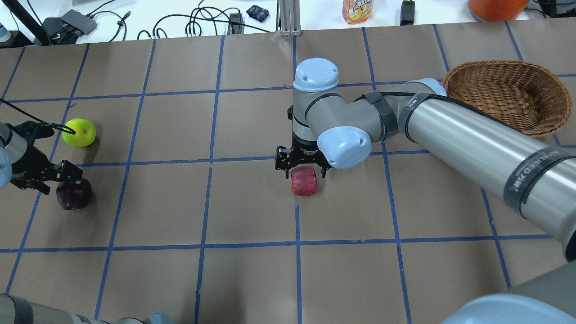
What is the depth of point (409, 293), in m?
0.726
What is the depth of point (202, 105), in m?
0.978
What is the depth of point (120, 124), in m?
0.959
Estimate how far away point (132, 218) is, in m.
0.834
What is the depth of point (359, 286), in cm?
73.9
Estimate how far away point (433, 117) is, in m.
0.431
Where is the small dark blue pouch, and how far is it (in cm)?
(260, 14), 120.3 cm
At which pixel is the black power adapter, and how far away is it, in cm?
(407, 8), 117.6 cm
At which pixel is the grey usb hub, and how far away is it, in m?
(82, 22), 1.227 m
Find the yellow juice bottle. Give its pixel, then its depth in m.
(354, 11), 1.143 m
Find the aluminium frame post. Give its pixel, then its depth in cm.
(289, 10), 97.3 cm
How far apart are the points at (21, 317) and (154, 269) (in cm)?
46.7
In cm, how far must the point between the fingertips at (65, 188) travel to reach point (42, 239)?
15.6
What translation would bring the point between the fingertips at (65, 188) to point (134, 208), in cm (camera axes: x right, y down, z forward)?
16.2, 5.6, 3.4
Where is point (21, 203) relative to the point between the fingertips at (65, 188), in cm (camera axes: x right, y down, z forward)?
-16.5, 4.6, 6.0
